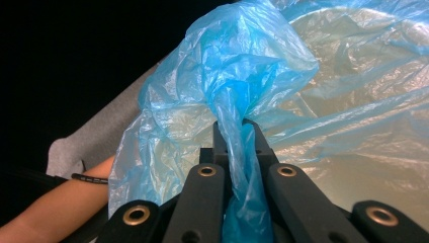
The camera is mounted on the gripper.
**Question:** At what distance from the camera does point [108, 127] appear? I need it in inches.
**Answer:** 61.2 inches

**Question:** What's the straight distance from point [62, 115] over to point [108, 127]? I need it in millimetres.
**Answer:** 289 millimetres

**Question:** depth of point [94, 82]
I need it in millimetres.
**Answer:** 1385 millimetres

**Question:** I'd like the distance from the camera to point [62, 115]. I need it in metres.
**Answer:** 1.412 metres

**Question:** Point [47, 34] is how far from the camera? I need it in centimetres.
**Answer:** 101.1 centimetres

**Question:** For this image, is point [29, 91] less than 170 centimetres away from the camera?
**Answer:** yes

